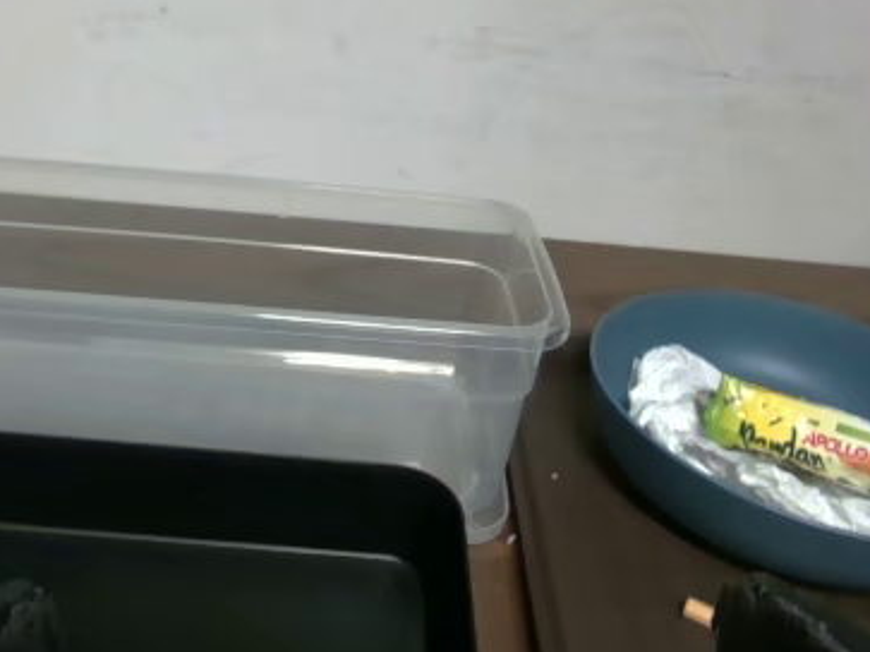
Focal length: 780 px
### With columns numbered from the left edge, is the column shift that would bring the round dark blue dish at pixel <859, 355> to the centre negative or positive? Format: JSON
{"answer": "negative"}

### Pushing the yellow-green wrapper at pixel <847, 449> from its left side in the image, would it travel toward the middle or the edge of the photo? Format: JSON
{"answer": "the edge"}

